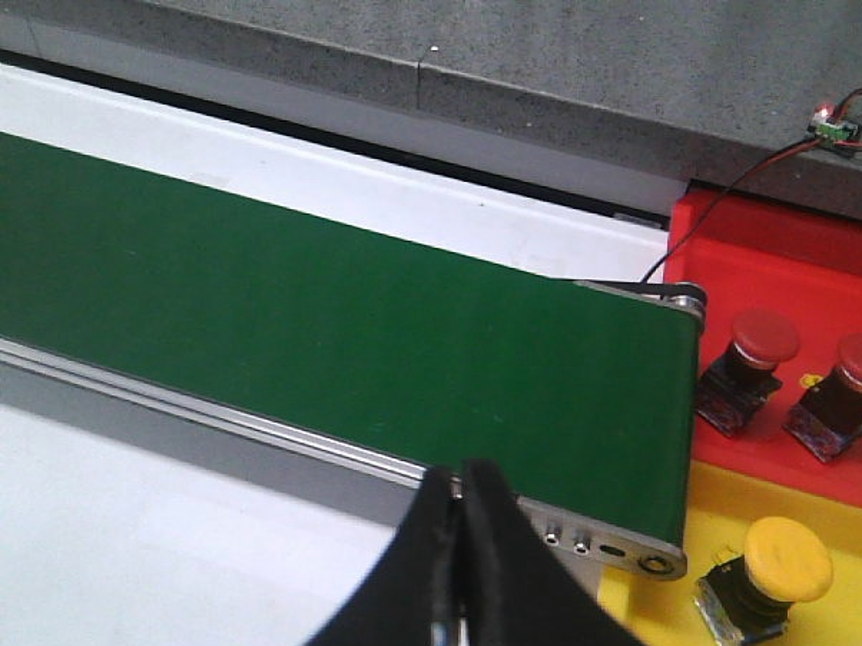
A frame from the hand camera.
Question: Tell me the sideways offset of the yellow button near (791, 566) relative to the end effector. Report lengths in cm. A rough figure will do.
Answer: right 14

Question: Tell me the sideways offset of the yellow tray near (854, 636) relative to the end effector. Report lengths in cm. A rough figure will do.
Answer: right 20

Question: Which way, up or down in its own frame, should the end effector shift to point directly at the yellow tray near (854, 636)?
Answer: down

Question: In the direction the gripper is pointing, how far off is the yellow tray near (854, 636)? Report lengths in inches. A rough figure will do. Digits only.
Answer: 7

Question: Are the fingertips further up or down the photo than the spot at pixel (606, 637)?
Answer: up

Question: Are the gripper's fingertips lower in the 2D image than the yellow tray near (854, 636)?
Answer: no

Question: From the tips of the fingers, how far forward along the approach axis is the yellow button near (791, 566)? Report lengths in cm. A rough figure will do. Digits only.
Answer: 15

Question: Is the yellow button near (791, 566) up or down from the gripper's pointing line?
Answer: down

